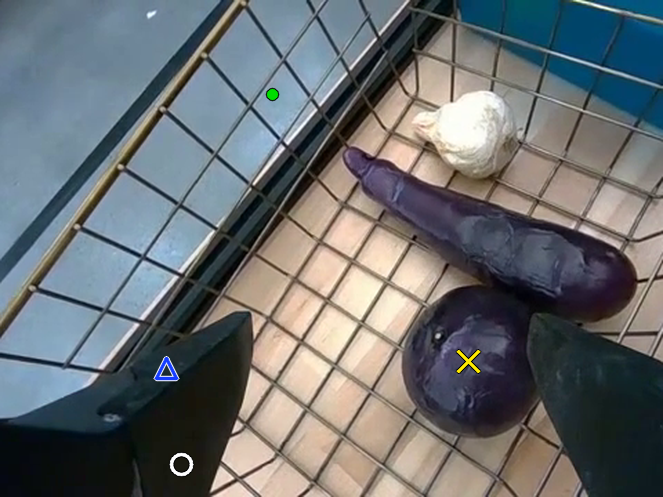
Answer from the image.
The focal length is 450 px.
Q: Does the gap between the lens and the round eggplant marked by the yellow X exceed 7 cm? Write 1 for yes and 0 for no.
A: 1
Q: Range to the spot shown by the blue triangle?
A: 7.5 cm
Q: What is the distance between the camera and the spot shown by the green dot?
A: 140.4 cm
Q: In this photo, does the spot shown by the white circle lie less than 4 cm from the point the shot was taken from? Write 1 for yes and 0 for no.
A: 0
